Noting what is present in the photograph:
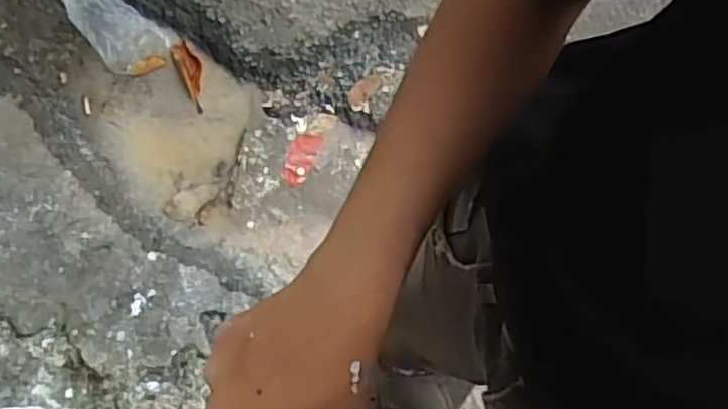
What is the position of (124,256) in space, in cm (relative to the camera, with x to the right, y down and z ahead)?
(-45.1, 9.7, 127.5)

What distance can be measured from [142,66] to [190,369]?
0.612m

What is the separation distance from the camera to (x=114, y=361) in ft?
3.887

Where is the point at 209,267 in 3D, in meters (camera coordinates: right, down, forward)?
(-0.294, 0.117, 1.300)

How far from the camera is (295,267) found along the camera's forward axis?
1345 mm

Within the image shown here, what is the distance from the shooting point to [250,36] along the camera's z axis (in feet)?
4.612

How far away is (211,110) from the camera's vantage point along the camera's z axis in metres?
1.384

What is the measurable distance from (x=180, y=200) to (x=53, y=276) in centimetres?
26.9

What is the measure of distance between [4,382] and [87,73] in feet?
2.008

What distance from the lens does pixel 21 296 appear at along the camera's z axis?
1.199 meters

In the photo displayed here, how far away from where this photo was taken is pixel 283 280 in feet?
4.353

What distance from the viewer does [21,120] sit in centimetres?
131.7

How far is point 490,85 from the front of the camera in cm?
33.9

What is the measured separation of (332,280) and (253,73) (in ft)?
3.796

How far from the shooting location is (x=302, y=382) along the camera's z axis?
11.98 inches

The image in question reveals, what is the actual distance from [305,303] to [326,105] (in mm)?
1130

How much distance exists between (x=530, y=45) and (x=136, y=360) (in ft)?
3.391

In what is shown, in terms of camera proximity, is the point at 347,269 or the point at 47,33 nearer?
the point at 347,269

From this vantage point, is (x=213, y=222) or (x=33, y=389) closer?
(x=33, y=389)

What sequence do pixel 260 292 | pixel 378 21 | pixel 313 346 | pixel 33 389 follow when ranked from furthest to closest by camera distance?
pixel 378 21 → pixel 260 292 → pixel 33 389 → pixel 313 346

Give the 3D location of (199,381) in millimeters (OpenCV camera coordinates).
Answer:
(-286, 299, 1197)

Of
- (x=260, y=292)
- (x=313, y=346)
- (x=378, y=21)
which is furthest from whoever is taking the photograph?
(x=378, y=21)

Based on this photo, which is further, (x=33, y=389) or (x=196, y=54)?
(x=196, y=54)
